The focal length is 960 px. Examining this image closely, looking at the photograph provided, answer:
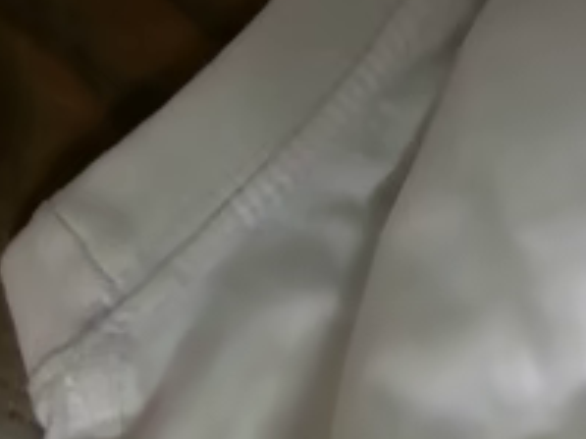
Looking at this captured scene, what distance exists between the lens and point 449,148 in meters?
0.153

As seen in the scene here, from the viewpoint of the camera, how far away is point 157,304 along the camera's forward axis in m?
0.150

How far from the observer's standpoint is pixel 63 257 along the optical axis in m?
0.146

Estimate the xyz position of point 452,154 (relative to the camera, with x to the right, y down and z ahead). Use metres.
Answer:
(0.026, -0.010, 0.153)

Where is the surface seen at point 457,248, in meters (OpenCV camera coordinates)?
(0.027, 0.005, 0.155)

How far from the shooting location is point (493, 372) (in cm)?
15.9

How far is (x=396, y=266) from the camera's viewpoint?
0.154 m

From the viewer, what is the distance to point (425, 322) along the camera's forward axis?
156 millimetres

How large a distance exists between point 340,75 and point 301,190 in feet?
0.062

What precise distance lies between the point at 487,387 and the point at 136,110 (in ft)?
0.239

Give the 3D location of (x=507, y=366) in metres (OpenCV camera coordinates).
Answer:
(0.036, 0.025, 0.159)

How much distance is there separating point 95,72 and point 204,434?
6.0 centimetres

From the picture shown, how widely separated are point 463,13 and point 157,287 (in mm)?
65

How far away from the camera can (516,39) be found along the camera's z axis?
152 mm

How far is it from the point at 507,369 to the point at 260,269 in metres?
0.045

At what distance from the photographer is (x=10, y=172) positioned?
0.143 m

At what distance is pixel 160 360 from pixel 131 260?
0.017 meters

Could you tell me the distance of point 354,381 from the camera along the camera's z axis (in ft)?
0.511
